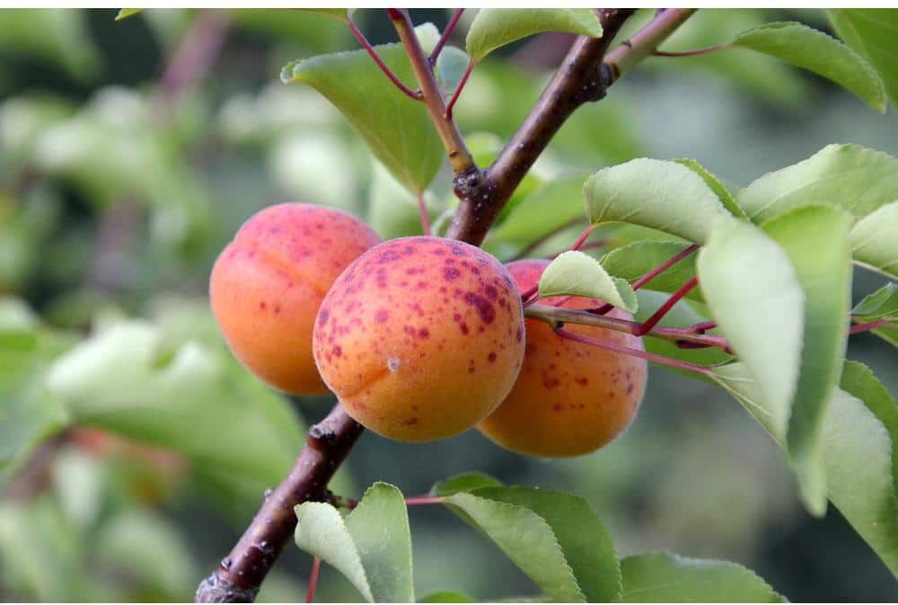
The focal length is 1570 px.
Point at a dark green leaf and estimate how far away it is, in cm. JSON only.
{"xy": [818, 57], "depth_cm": 39.3}
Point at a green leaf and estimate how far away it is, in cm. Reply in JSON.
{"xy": [822, 330], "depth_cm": 30.2}
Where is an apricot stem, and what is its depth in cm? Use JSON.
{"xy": [634, 351], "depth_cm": 36.8}
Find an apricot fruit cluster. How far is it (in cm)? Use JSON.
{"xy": [418, 336], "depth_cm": 35.3}
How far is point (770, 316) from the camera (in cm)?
29.4
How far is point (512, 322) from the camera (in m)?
0.365
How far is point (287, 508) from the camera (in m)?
0.398
